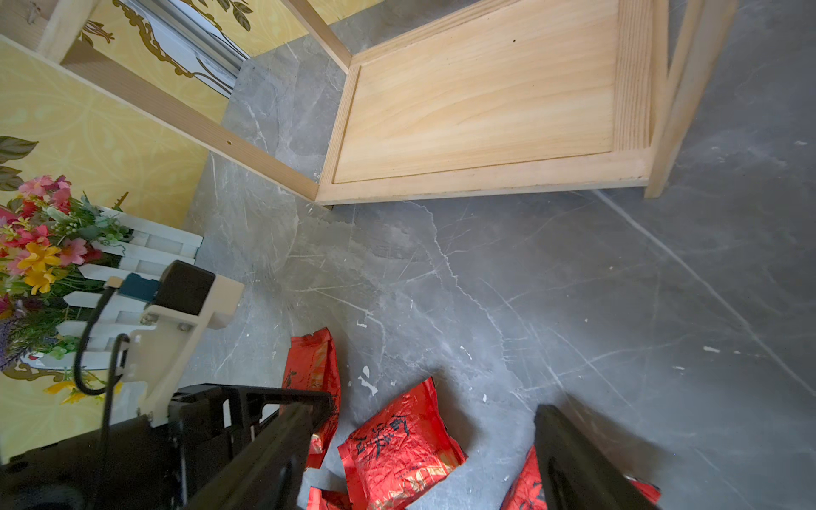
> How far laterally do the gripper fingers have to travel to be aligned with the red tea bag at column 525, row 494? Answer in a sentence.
The left/right gap between the gripper fingers and the red tea bag at column 525, row 494 measures 5.9 cm to the right.
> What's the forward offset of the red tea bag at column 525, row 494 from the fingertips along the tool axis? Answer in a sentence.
Moving straight along its axis, the tool tip reaches the level of the red tea bag at column 525, row 494 after 2.5 cm.
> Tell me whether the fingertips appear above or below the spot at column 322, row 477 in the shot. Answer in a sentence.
The fingertips appear above the spot at column 322, row 477 in the shot.
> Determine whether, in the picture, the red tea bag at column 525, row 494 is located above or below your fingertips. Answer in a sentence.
In the picture, the red tea bag at column 525, row 494 is below the fingertips.
